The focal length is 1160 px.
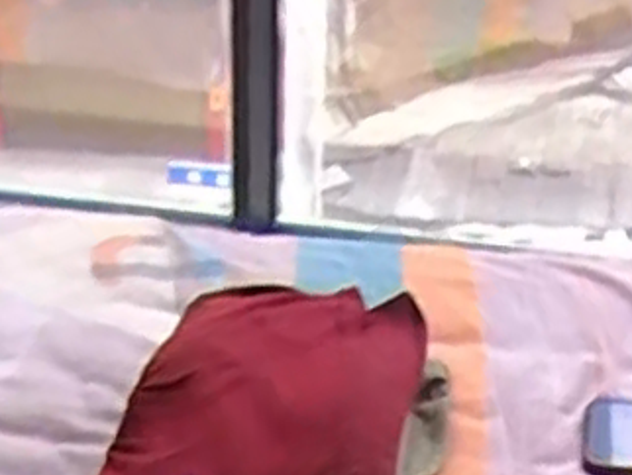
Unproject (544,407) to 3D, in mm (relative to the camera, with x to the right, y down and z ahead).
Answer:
(161, 120, 810)

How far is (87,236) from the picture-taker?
3.412 ft

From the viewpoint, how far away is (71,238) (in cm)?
102.6

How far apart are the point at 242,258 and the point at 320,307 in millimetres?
167

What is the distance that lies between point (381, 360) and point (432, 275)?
225mm

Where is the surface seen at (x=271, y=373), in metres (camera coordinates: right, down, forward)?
(-0.029, 0.090, 0.764)

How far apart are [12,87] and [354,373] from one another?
2059 millimetres

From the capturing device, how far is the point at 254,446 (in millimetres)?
694

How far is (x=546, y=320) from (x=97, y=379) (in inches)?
14.03

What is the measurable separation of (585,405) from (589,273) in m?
0.202

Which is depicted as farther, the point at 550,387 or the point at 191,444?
the point at 550,387

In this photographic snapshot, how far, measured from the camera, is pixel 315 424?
2.322 ft

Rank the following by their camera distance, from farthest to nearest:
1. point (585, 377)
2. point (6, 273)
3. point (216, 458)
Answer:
point (6, 273) → point (585, 377) → point (216, 458)

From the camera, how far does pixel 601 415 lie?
80.6 cm

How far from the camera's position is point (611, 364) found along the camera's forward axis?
0.859m

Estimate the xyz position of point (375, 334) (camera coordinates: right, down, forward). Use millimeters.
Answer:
(42, 67, 803)

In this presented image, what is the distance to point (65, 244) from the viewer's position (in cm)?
101.8

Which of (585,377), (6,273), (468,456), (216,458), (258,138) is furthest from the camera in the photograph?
(258,138)

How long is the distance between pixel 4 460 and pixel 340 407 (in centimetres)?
22.9

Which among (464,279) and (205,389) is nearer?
(205,389)

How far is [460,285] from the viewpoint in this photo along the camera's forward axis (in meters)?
0.969

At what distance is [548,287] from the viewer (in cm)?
97.3

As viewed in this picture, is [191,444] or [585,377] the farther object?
[585,377]
